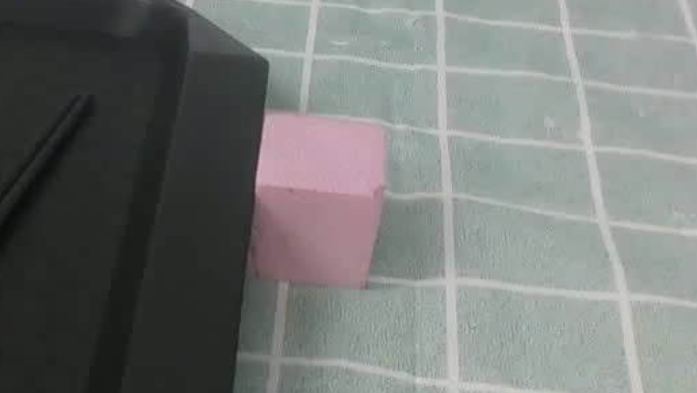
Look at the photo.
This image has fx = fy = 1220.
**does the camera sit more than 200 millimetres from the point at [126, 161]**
Yes

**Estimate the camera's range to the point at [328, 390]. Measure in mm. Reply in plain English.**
The depth is 321 millimetres.

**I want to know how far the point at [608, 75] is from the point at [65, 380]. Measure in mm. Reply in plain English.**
Approximately 253 millimetres.

